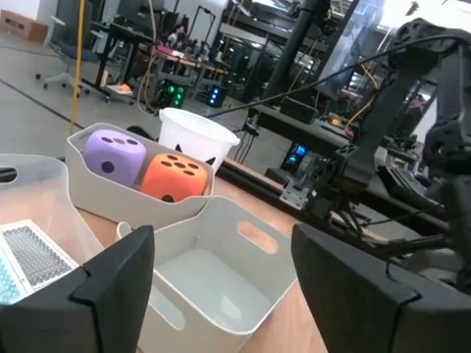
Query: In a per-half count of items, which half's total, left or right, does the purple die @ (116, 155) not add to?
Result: right
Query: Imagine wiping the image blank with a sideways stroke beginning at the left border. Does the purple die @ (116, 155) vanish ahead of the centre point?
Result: yes
